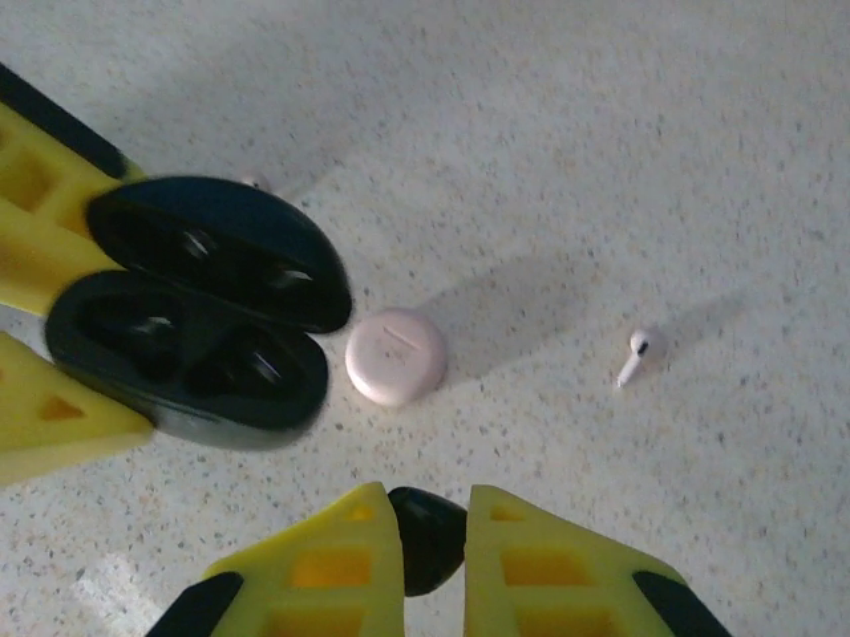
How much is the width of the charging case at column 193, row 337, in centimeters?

Around 4.0 centimetres.

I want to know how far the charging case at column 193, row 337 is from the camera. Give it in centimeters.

Around 8.9 centimetres.

